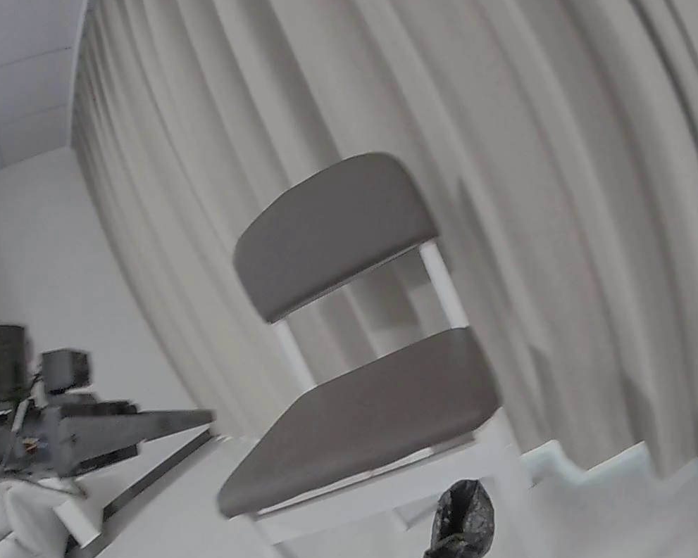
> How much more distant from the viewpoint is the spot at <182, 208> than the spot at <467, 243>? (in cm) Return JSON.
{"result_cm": 85.2}
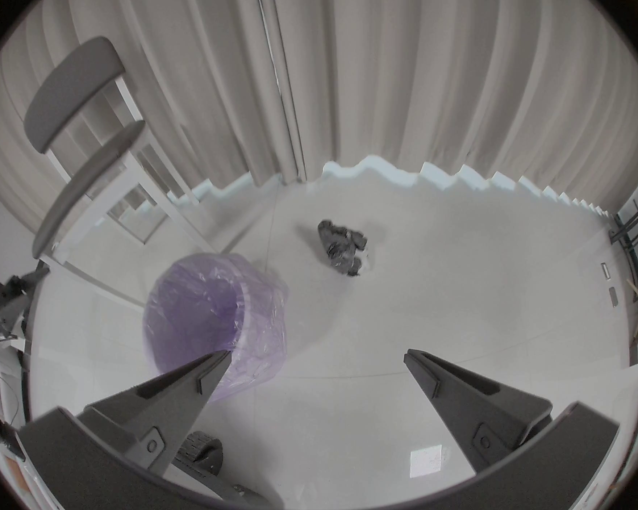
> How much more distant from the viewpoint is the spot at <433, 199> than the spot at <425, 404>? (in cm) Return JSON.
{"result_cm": 30.5}
